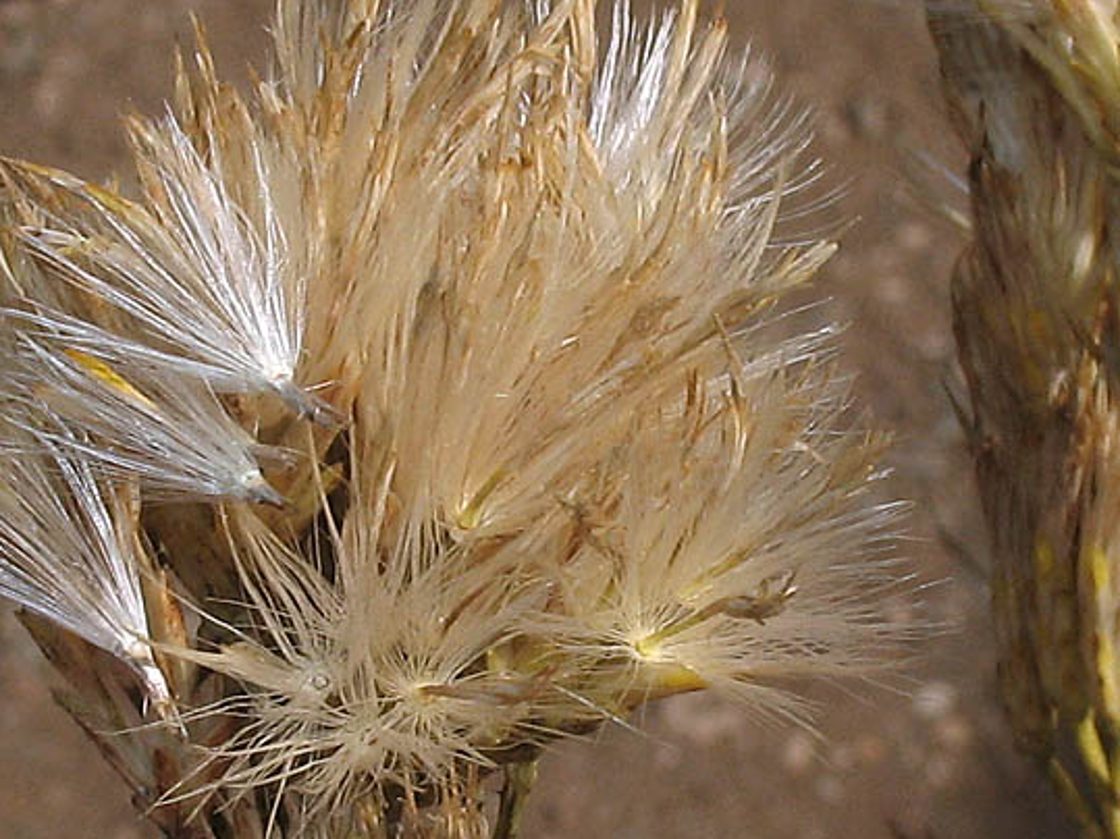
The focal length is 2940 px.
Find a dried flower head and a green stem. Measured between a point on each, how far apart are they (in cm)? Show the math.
Dried flower head: pixel (404, 422), depth ≈ 7.1 cm
Green stem: pixel (510, 829), depth ≈ 7.3 cm
Offset in the image plane ≈ 1.0 cm
Depth offset = 7.3 − 7.1 = 0.2 cm
Distance = √(offset in the image plane² + depth offset²) = √(1.0² + 0.2²) = 1.0 cm
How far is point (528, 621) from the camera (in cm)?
7.1
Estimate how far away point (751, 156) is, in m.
0.08
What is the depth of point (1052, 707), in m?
0.08
